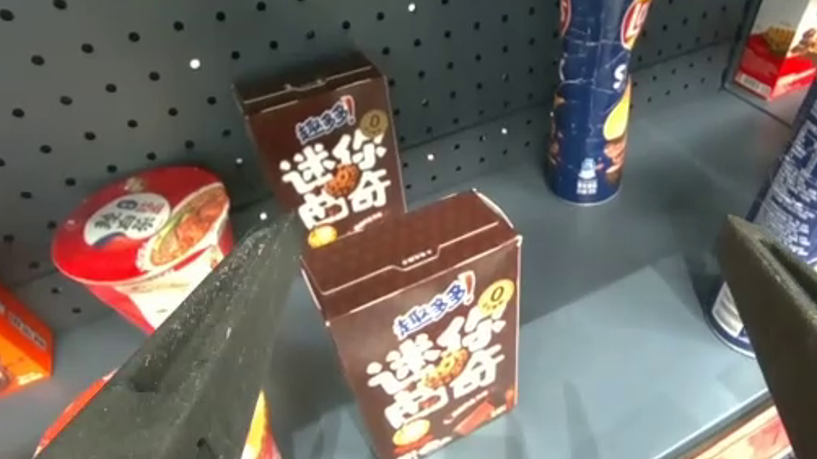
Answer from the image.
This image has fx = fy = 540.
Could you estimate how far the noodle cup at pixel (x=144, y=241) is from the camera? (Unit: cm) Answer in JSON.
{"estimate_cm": 30.3}
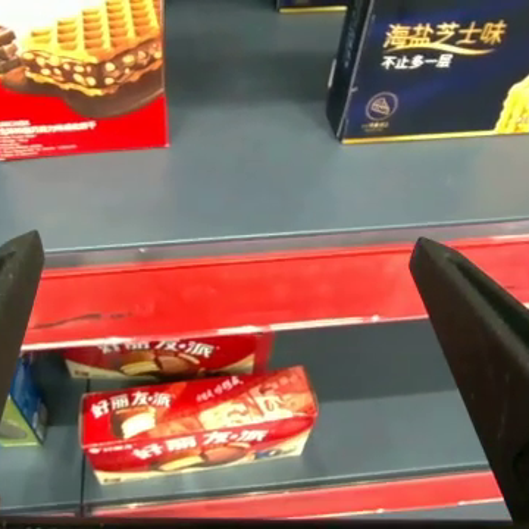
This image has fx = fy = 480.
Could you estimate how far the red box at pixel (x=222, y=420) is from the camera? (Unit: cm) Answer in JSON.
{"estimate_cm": 48.4}
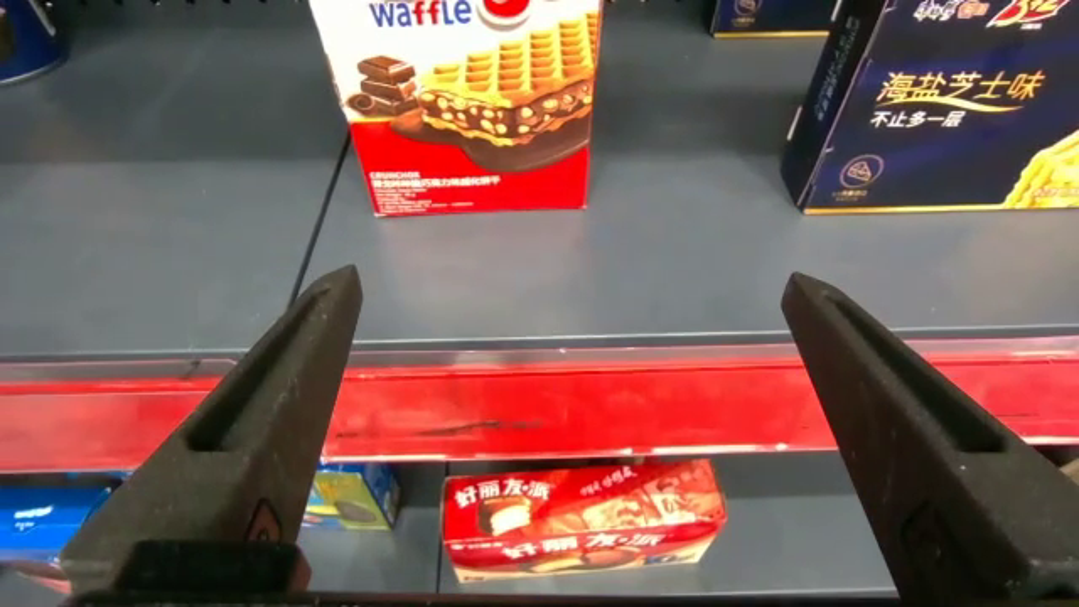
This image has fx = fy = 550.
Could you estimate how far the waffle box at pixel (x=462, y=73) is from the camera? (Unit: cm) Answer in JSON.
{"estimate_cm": 20.6}
